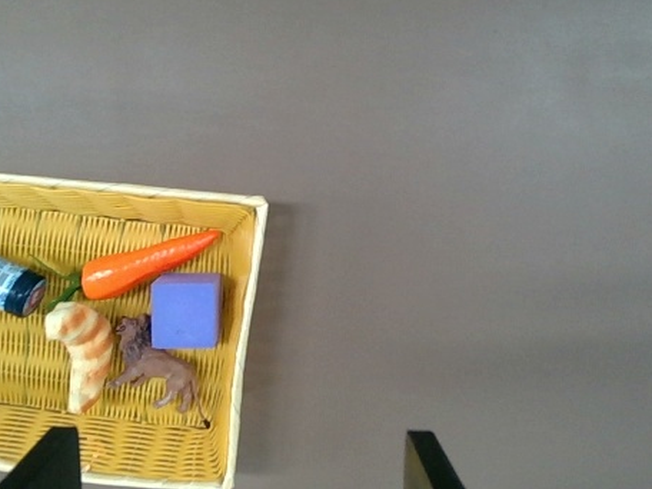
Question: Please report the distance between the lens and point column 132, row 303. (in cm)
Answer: 55.8 cm

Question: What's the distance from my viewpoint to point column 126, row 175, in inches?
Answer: 21.6 in

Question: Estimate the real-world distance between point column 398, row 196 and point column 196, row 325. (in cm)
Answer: 23.3 cm

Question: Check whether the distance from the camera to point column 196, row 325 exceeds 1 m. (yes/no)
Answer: no

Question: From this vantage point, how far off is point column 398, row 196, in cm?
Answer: 55.9 cm

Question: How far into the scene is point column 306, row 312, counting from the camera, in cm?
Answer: 57.3 cm

